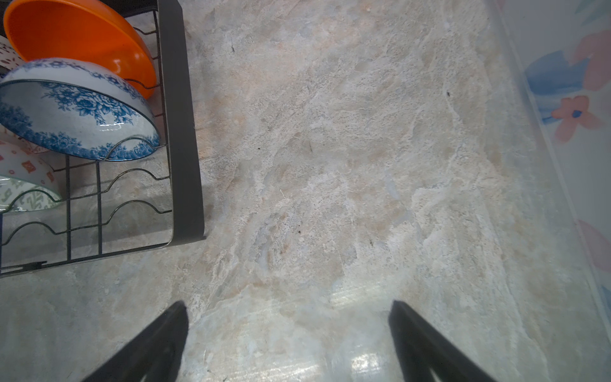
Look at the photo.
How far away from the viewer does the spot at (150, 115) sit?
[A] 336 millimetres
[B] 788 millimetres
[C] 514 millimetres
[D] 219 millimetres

[D] 219 millimetres

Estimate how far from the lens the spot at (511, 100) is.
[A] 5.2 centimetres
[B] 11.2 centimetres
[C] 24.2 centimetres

[C] 24.2 centimetres

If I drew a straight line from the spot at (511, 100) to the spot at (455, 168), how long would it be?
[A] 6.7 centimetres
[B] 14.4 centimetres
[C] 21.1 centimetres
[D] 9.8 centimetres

[D] 9.8 centimetres

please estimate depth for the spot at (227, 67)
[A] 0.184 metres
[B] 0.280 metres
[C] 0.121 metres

[B] 0.280 metres

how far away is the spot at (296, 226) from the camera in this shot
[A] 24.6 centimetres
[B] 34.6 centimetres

[A] 24.6 centimetres

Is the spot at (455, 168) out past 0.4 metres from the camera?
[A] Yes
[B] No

[B] No

